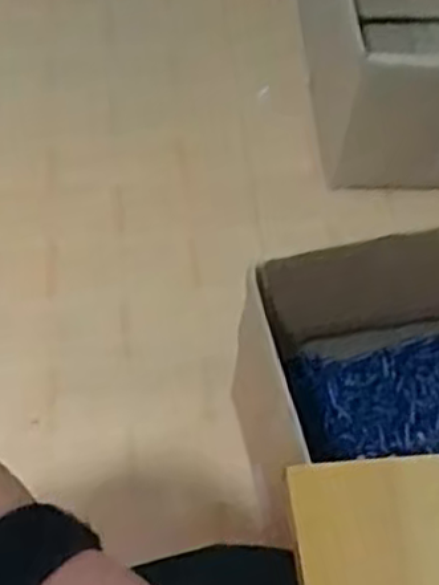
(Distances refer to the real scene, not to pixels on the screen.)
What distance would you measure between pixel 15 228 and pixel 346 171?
1.381ft

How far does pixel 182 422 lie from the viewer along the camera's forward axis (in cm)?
90.0

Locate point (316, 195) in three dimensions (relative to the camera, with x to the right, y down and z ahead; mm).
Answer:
(117, -118, 1093)

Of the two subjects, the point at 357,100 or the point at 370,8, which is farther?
the point at 370,8

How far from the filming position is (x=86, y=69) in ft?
4.042

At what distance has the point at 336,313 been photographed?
0.840 metres

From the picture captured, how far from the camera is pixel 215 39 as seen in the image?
3.907 ft

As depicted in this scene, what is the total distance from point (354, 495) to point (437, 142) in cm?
71.7

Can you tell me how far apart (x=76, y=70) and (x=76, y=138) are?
0.148 metres

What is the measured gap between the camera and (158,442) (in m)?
0.897

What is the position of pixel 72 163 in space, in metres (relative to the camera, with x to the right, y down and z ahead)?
(-0.190, -0.165, 1.138)

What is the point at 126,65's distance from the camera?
1196mm

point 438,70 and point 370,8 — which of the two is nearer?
point 438,70

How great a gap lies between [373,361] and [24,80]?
0.666 meters

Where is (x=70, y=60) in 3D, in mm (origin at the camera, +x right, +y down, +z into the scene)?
(-208, -324, 1235)

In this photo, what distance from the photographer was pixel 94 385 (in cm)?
91.1

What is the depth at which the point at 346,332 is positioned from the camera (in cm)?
87.2

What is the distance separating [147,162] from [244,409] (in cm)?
39.6

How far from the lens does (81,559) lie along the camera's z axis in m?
0.235
